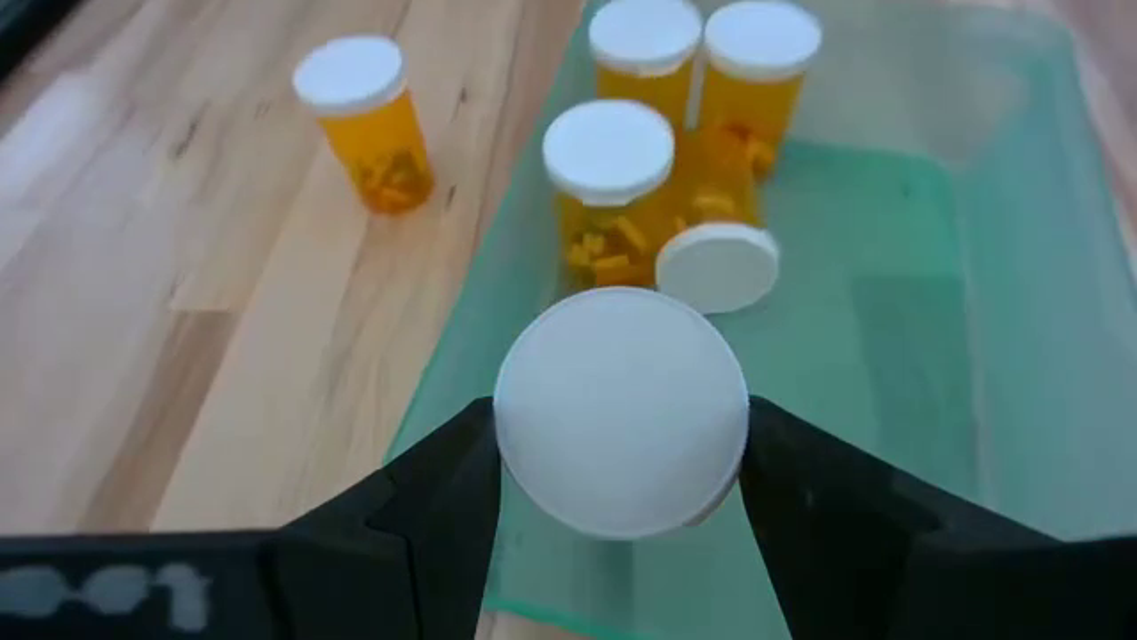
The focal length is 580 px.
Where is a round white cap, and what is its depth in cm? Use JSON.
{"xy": [716, 264], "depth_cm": 21.0}
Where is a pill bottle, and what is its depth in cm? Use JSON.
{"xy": [349, 79], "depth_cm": 23.1}
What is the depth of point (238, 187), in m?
0.298
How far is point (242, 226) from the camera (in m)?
0.282
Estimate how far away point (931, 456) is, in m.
0.204
